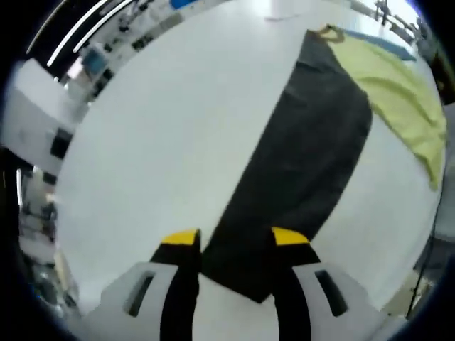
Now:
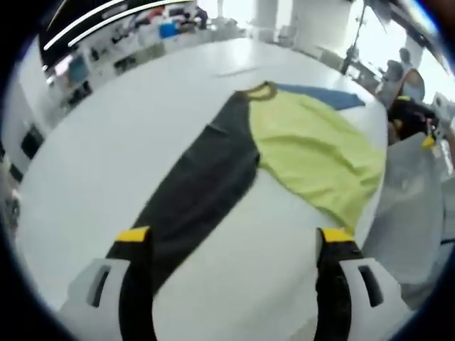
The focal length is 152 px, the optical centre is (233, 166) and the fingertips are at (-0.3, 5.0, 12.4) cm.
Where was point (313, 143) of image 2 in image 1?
[399, 90]
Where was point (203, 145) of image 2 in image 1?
[304, 81]
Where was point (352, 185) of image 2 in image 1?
[435, 138]
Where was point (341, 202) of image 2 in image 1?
[432, 153]
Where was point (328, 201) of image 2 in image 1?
[425, 151]
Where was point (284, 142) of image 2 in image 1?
[379, 85]
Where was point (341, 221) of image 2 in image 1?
[432, 172]
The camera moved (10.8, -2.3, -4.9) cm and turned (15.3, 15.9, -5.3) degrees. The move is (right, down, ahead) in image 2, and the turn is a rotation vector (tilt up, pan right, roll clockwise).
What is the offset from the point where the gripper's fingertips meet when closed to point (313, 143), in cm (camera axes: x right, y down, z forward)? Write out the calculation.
In image 1: (399, 90)
Lens distortion: too large to triangulate
Depth by eye ≈ 27.0 cm
Right of the camera ≈ 15.8 cm
Down from the camera ≈ -4.5 cm
Offset = (right, down, depth) − fingertips = (15.8, -4.5, 27.0) − (-0.3, 5.0, 12.4) = (16.1, -9.5, 14.6) cm
Would the fingertips close on that exact spot? no
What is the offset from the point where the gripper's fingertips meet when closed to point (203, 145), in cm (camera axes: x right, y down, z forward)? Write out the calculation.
In image 1: (304, 81)
Lens distortion: too large to triangulate
Depth by eye ≈ 27.0 cm
Right of the camera = (x − centre x) × depth / focal length = (203 − 233) × 27.0 / 152 = -5.3 cm
Down from the camera = (y − centre y) × depth / focal length = (145 − 166) × 27.0 / 152 = -3.7 cm
Offset = (right, down, depth) − fingertips = (-5.3, -3.7, 27.0) − (-0.3, 5.0, 12.4) = (-5.0, -8.7, 14.6) cm
Would the fingertips close on that exact spot? no
